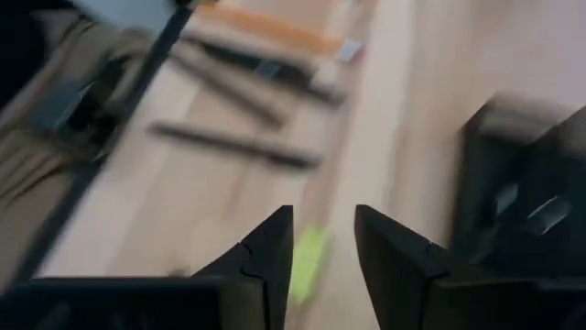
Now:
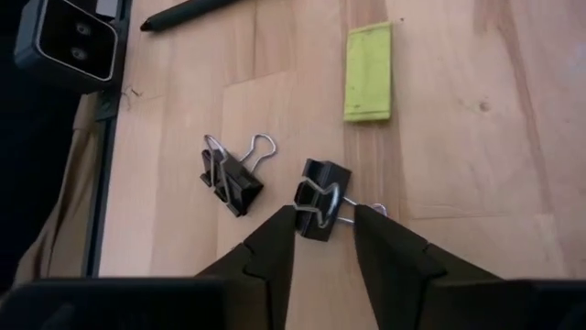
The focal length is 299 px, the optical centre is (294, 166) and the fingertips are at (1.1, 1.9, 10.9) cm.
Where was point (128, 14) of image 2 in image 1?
[134, 103]
